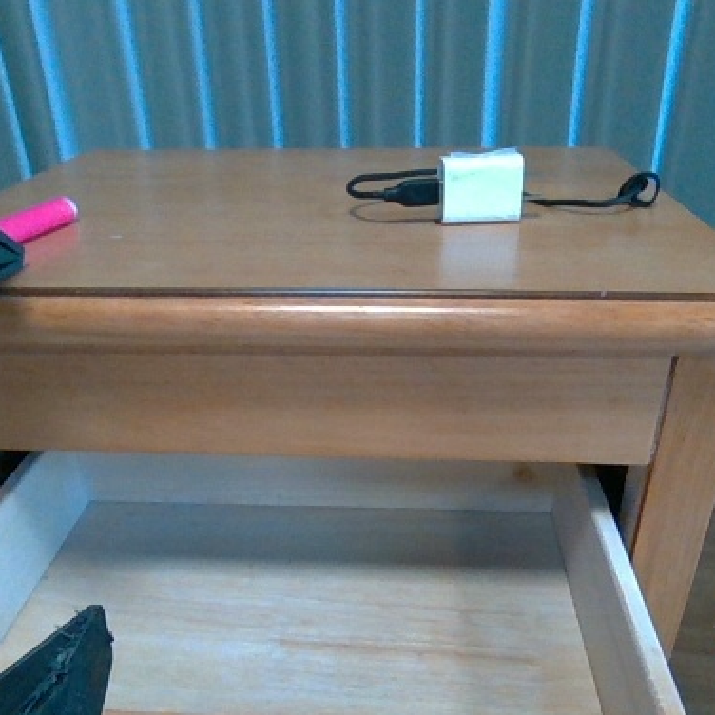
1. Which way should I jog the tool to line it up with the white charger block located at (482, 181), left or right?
right
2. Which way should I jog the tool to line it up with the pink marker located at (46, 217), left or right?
left
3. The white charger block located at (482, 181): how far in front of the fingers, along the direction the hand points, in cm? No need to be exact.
around 39 cm
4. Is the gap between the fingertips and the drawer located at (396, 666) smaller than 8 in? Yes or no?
no
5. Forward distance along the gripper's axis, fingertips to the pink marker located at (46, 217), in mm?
around 389 mm
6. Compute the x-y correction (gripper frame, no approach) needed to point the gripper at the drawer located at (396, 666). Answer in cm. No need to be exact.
right 2 cm, then down 24 cm
